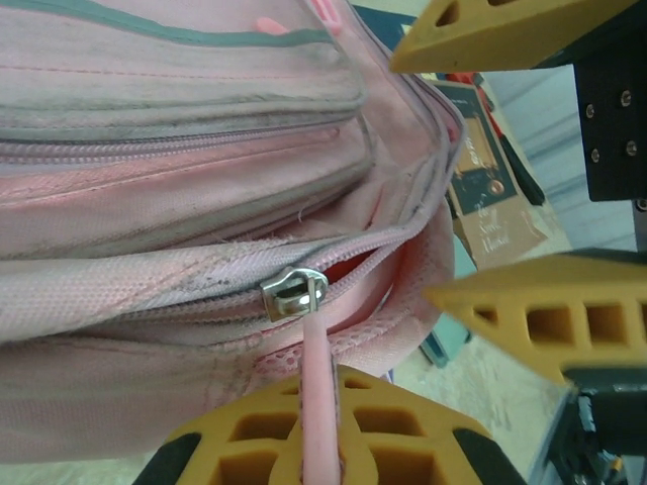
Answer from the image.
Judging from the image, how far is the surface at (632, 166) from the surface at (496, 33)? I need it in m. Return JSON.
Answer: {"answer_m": 0.069}
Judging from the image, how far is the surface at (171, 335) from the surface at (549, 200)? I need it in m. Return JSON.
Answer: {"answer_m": 0.733}
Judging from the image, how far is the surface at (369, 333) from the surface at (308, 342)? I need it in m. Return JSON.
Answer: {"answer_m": 0.044}
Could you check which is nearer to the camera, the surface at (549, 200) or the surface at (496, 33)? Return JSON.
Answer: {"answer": "surface at (496, 33)"}
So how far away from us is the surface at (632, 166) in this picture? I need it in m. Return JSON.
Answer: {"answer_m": 0.125}
